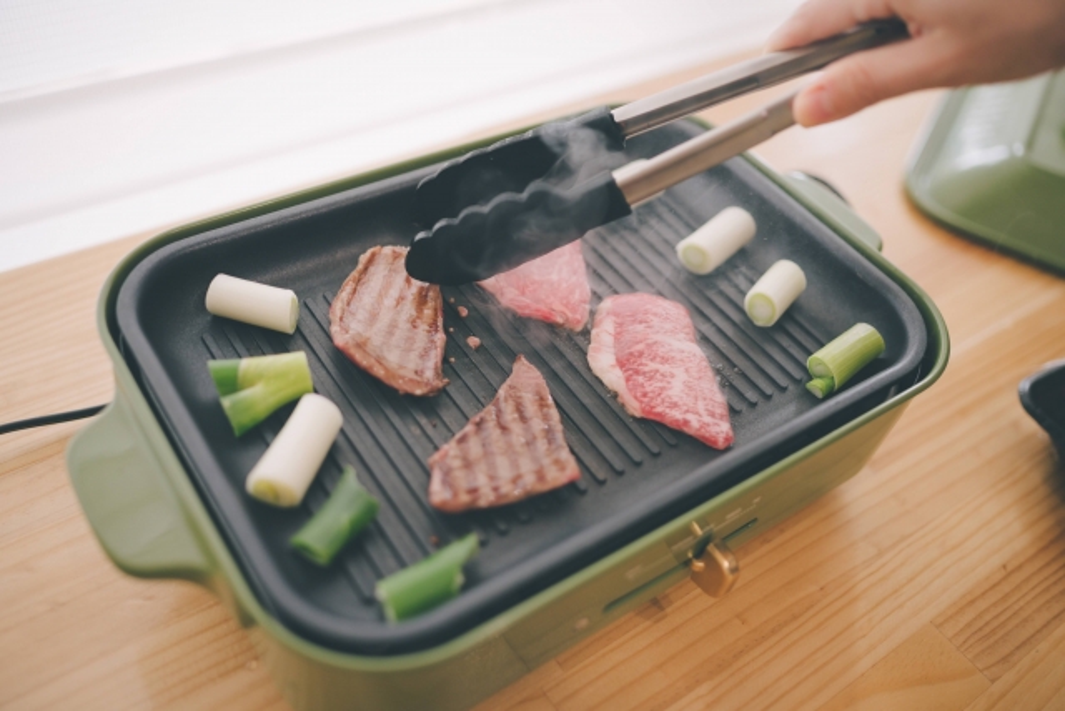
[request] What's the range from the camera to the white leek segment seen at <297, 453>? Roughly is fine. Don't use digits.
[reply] thirty-seven centimetres
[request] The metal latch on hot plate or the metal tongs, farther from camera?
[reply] the metal tongs
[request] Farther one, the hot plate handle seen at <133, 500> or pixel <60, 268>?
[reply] pixel <60, 268>
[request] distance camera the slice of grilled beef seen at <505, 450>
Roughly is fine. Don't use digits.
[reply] thirty-nine centimetres
